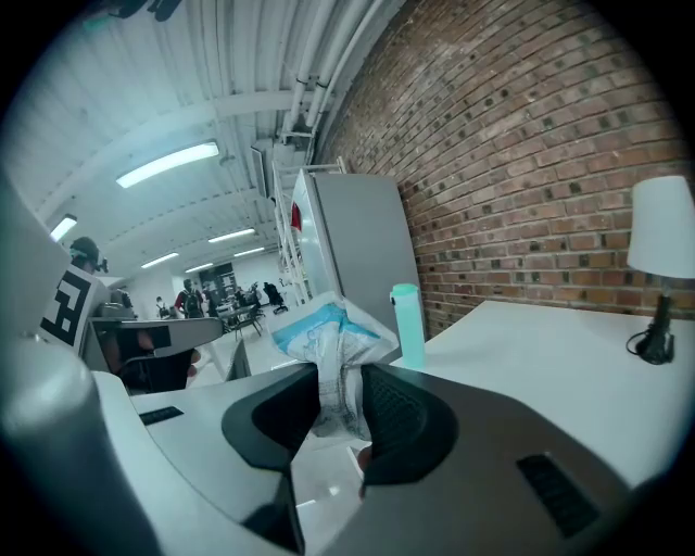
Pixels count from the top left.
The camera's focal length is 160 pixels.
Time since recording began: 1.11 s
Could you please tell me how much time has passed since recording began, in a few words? 1.11 seconds
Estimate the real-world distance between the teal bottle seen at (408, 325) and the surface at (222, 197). Around 348.2 cm
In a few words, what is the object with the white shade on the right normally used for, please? Giving light
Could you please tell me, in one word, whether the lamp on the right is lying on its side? No
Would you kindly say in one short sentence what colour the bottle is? The bottle is teal.
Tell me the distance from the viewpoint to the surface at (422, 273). Around 96.3 cm
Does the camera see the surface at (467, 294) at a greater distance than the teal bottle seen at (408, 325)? Yes
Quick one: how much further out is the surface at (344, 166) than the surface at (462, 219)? Around 63.1 cm
